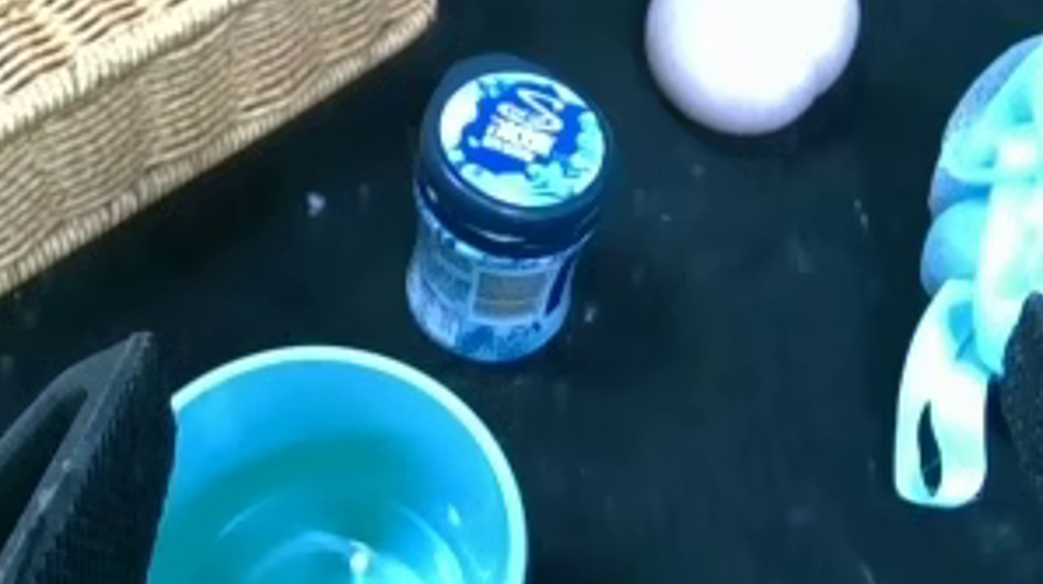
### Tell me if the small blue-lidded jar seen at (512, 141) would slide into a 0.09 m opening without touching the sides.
Yes

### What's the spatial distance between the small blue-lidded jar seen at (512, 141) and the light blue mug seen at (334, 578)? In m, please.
About 0.12 m

